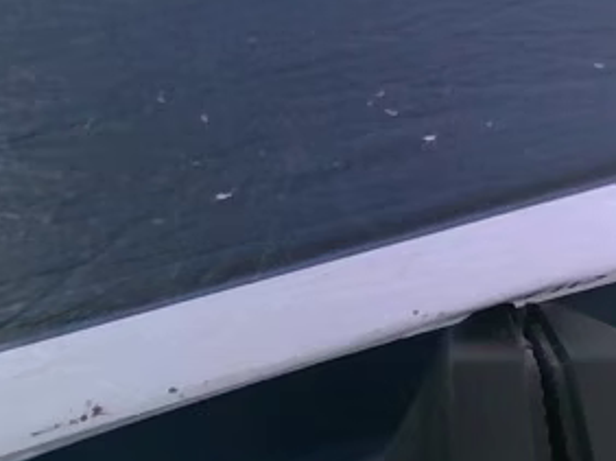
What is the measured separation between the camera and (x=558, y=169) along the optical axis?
3.84 inches

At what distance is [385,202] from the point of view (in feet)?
0.31

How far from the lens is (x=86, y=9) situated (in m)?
0.10

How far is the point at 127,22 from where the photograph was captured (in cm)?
9.8

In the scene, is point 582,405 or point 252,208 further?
point 252,208

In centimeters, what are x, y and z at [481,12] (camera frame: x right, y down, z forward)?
(2.1, -2.6, 10.1)

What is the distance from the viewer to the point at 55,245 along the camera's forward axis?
92 mm

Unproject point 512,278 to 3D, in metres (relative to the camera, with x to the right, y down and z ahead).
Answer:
(0.023, 0.005, 0.093)

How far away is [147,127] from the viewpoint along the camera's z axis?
9.5 centimetres

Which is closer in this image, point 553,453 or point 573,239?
point 553,453

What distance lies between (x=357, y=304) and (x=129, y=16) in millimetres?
40

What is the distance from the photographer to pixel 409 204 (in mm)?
95

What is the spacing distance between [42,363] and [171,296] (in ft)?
0.04

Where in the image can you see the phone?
[193, 451]

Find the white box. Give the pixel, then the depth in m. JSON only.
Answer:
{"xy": [271, 302], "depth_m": 0.091}

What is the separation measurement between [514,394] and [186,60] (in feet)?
0.17

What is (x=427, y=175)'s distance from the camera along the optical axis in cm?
9.6

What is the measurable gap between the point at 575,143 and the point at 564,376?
36mm
